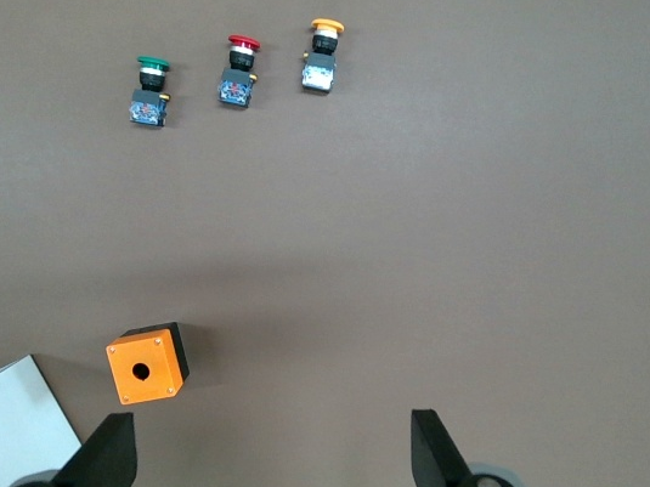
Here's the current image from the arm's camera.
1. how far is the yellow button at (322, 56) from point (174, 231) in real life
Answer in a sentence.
The straight-line distance between point (174, 231) and the yellow button at (322, 56) is 0.285 m.
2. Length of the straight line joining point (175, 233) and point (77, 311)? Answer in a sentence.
Measured in 3D, the distance from point (175, 233) to point (77, 311) is 0.175 m.
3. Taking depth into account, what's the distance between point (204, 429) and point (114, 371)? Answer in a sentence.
A string stretched from point (204, 429) to point (114, 371) would measure 0.158 m.
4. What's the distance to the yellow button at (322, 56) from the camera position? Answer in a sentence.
The depth of the yellow button at (322, 56) is 0.552 m.
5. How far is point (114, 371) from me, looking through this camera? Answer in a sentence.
The distance between the lens and point (114, 371) is 0.565 m.
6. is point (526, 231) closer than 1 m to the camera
Yes
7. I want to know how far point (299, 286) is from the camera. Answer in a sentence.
Seen from the camera, point (299, 286) lies at a depth of 0.616 m.
